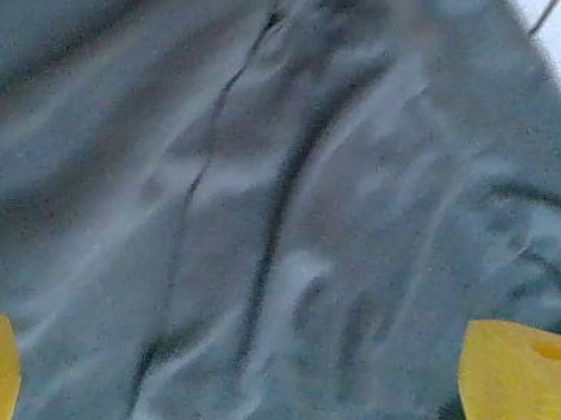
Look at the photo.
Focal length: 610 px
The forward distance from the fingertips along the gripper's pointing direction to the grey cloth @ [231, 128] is 17.1 cm.
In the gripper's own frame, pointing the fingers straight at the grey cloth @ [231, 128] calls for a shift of 0.2 cm to the left and 4.8 cm down.
